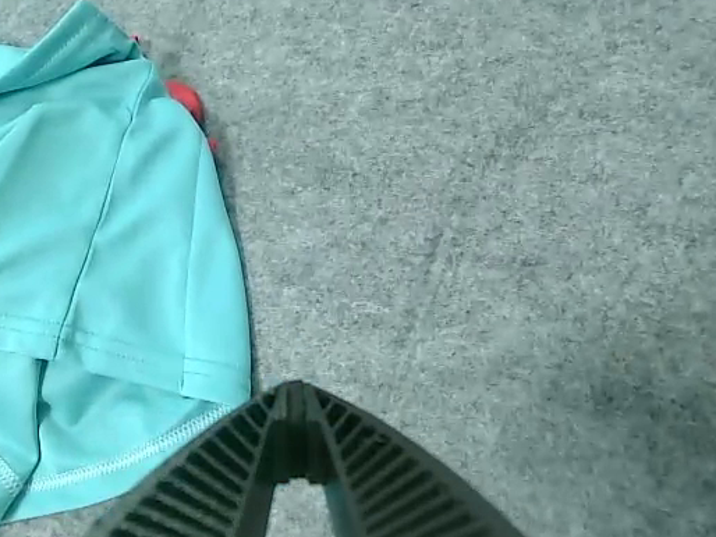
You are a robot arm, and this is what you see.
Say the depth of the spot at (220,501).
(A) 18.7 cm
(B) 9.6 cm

(B) 9.6 cm

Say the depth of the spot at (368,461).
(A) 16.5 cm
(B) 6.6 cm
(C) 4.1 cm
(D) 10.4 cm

(D) 10.4 cm

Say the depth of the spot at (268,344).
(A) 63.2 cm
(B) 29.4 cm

(B) 29.4 cm

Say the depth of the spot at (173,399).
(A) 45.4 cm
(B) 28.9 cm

(B) 28.9 cm

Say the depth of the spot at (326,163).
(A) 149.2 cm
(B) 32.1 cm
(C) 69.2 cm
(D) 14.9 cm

(B) 32.1 cm

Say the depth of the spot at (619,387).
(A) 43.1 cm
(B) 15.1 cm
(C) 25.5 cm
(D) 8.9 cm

(C) 25.5 cm

